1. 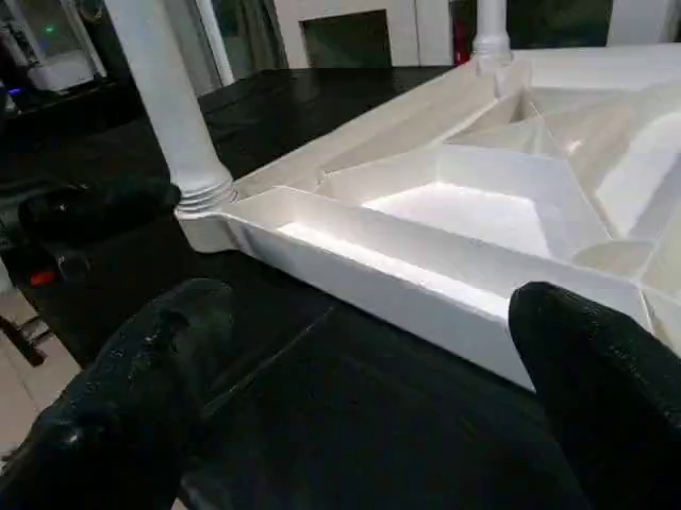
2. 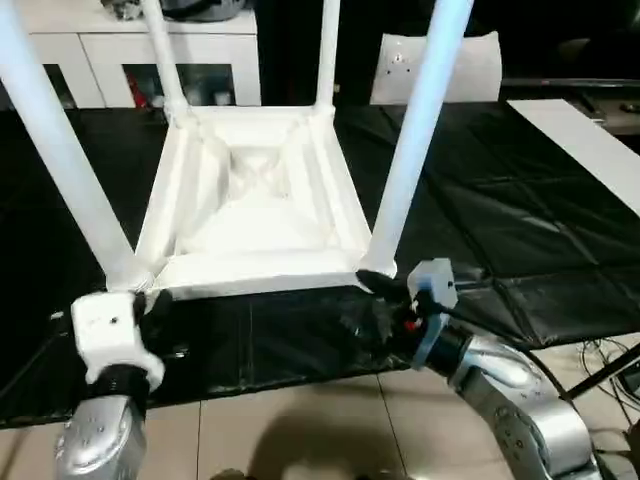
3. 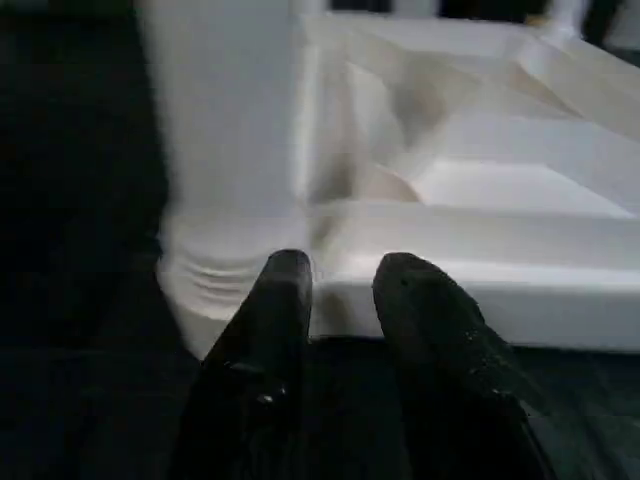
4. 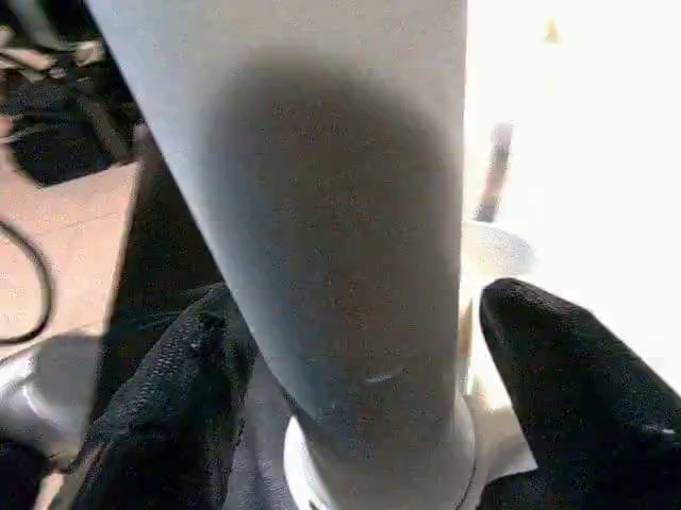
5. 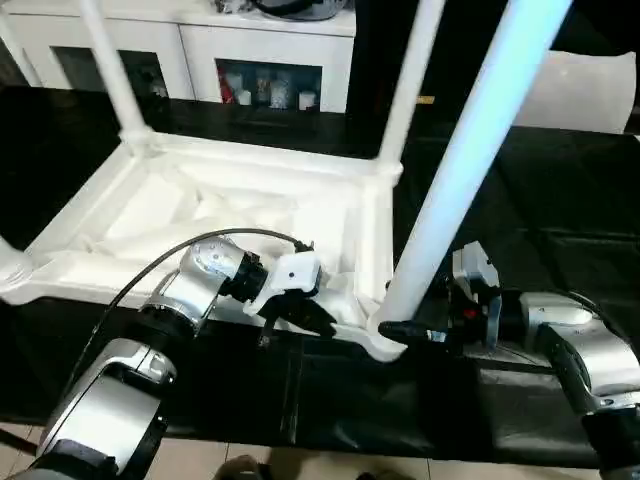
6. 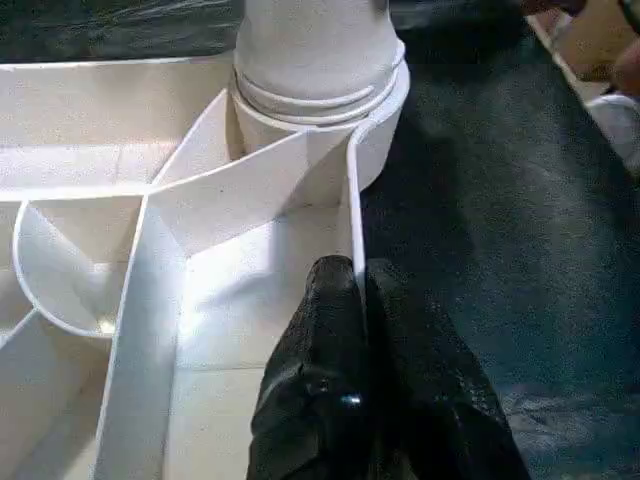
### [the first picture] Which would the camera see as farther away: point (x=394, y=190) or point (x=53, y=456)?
Point (x=394, y=190).

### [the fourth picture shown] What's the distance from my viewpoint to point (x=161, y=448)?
About 6.1 cm.

